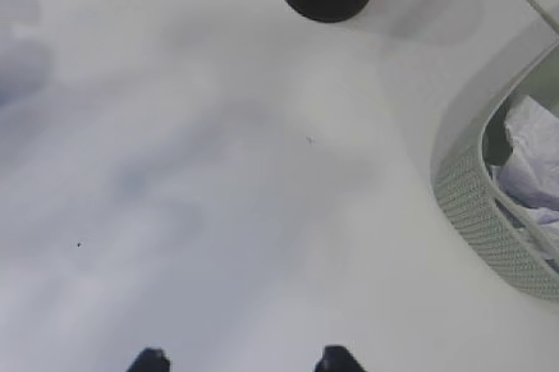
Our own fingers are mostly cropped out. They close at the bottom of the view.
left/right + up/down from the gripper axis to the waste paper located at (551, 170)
Move 22.3 cm right and 6.9 cm down.
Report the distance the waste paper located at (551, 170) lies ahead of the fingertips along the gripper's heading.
31.2 cm more.
